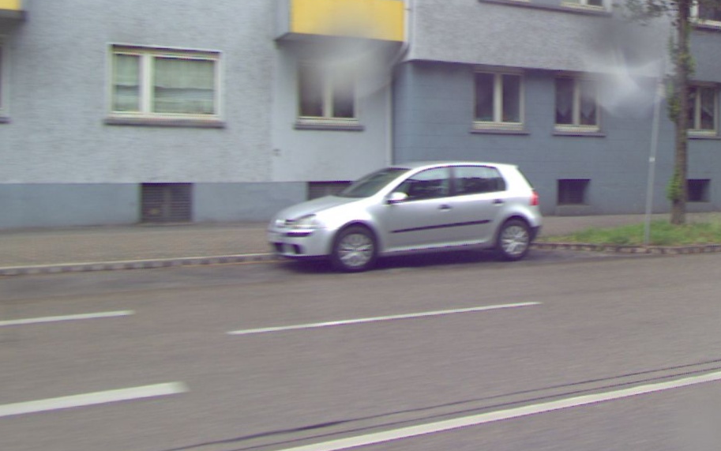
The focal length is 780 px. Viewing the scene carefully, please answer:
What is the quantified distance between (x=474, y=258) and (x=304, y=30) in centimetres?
623

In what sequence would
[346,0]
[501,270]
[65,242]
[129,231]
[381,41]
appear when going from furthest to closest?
[381,41], [346,0], [129,231], [65,242], [501,270]

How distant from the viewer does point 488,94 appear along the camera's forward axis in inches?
677

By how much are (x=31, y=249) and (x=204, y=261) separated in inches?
96.9

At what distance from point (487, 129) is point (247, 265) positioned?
7268 mm

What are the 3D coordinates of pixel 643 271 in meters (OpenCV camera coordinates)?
(3.74, 0.61, 9.98)

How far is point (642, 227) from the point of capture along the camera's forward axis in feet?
42.1

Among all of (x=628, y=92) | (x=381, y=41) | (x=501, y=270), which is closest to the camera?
(x=501, y=270)

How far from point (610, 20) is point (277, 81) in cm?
780

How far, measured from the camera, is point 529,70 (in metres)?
17.0

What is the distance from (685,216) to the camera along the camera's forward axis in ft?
54.9

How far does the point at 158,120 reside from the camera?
50.9ft

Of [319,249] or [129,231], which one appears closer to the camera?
[319,249]

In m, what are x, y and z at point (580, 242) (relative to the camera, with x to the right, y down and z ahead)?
(3.78, 0.30, 13.09)

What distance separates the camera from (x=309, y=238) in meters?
10.6

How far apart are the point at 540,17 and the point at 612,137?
134 inches

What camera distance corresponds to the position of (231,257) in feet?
39.4

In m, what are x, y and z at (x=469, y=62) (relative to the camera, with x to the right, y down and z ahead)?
(2.35, -3.37, 16.54)

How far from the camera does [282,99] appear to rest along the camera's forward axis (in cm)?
1627

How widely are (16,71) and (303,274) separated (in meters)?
7.46

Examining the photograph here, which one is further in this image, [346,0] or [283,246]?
[346,0]

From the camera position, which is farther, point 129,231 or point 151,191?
point 151,191

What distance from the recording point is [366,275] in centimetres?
1058
